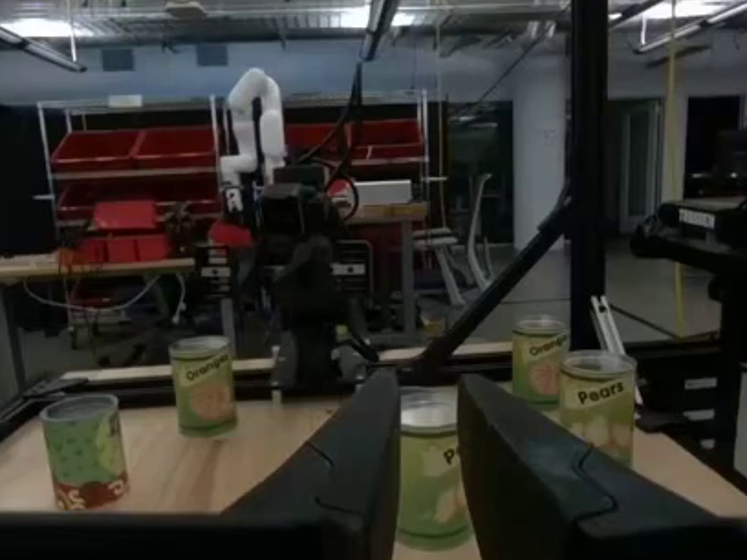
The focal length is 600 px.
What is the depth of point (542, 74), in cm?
483.8
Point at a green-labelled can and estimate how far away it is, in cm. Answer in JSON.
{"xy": [597, 372], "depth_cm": 52.1}
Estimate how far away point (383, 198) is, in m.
2.862
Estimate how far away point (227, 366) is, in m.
0.678
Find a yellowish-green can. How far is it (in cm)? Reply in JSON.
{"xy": [431, 515], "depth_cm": 43.8}
